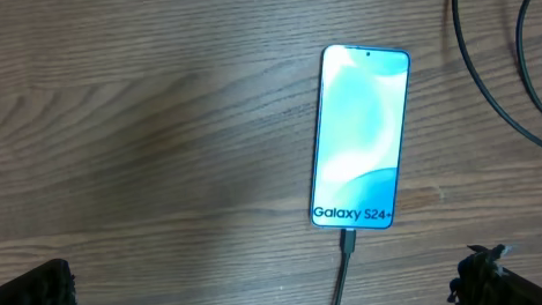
If the items were listed from top to bottom as they appear in the image, would the charger come before the phone?
no

If every pixel's y were replaced by height minus y, which side would the phone land on, left or right?
right

Which side of the phone would you tap to send it toward the middle of the picture, left or right?
right

Trimming the image from the bottom edge upward, which of the phone or the charger stays visible longer?
the phone

